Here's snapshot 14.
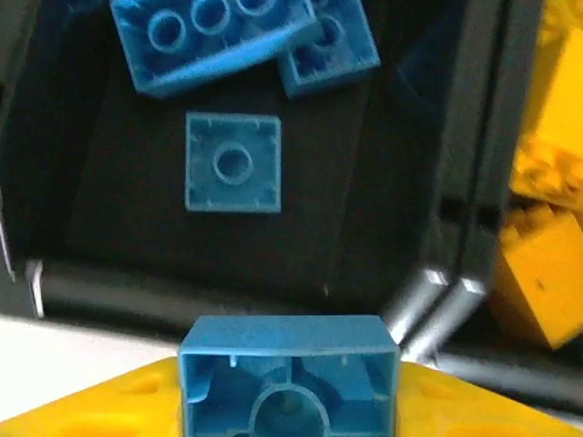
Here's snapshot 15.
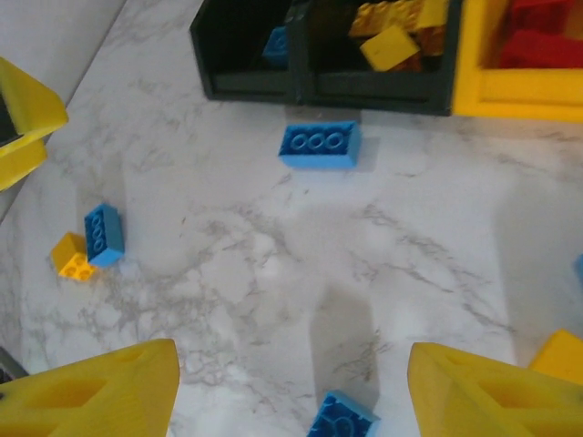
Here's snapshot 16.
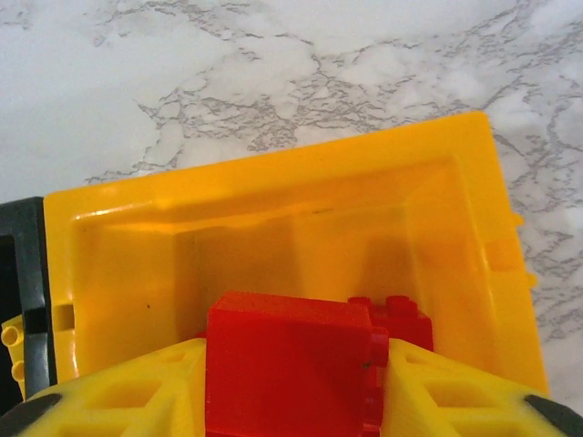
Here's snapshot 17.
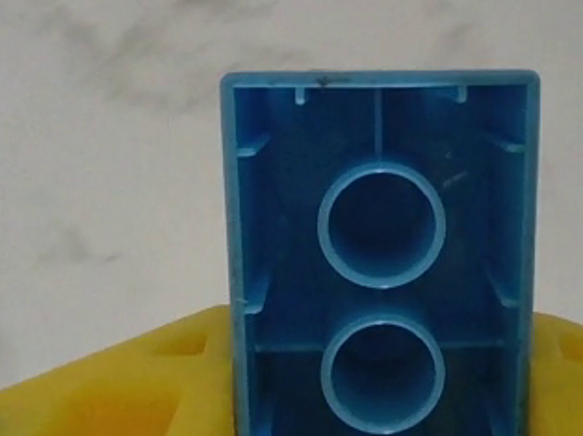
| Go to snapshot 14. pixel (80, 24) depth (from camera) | 15.2 centimeters |
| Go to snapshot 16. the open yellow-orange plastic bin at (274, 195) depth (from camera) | 9.9 centimeters |
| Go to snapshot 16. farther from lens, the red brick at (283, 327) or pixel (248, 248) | pixel (248, 248) |
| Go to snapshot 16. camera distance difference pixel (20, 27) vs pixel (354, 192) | 8.6 centimeters |
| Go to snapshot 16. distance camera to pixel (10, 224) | 10.2 centimeters |
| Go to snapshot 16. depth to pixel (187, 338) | 15.0 centimeters |
